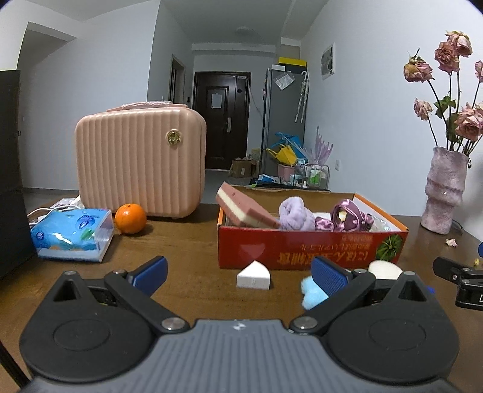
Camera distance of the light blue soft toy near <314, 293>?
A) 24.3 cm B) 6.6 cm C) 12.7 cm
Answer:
A
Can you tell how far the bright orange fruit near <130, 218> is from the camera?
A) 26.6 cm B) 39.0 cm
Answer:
B
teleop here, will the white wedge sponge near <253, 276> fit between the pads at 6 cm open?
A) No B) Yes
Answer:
B
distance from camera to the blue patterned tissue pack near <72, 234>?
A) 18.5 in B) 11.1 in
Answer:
B
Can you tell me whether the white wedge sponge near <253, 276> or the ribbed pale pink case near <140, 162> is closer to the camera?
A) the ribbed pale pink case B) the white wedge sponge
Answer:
B
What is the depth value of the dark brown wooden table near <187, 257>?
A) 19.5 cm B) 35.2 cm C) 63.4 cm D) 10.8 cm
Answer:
B
